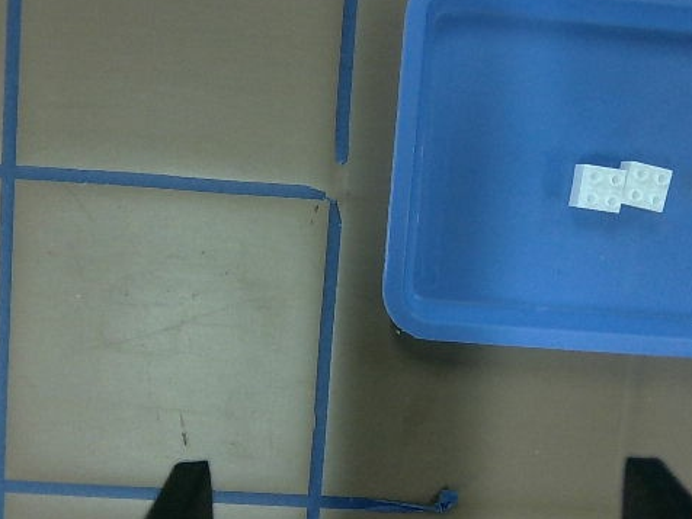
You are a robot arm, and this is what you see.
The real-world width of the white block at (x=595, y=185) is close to 0.037 metres.
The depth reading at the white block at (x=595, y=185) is 0.495 metres.
